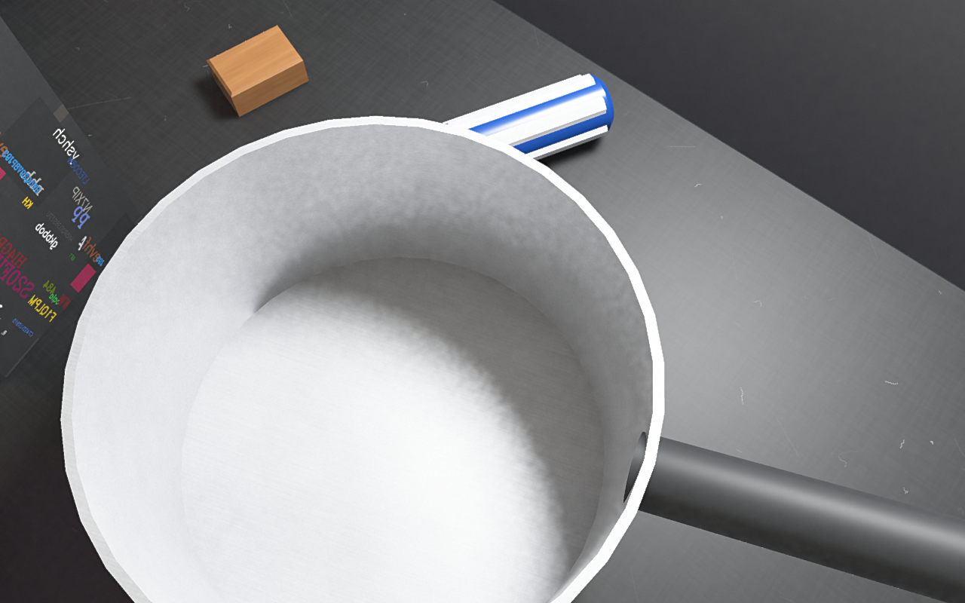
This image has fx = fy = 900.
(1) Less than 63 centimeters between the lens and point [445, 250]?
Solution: Yes.
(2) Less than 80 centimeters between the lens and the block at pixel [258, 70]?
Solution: Yes.
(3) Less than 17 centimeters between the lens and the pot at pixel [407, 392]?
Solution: No.
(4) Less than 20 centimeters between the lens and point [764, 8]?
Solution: No.
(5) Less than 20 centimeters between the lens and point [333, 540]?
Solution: No.
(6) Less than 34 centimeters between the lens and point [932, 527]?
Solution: Yes.
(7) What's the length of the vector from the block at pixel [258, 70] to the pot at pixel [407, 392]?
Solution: Roughly 15.9 centimeters.
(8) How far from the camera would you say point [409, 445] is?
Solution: Roughly 34.0 centimeters.
